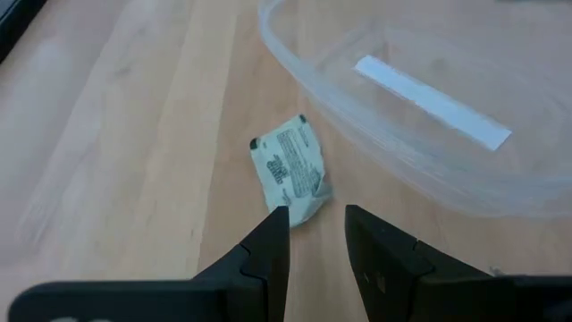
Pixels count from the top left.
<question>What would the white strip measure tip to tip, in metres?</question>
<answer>0.082 m</answer>
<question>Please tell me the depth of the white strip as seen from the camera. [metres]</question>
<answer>0.123 m</answer>
